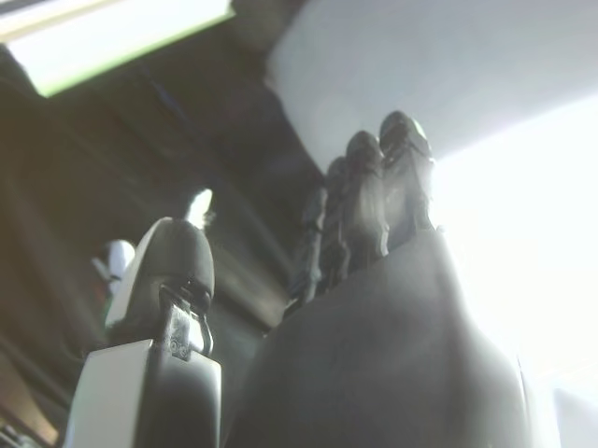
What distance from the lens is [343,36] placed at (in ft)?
0.968

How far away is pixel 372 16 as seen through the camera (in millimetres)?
266

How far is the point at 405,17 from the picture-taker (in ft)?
0.811

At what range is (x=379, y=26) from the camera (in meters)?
0.266

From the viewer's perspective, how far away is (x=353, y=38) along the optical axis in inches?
11.41
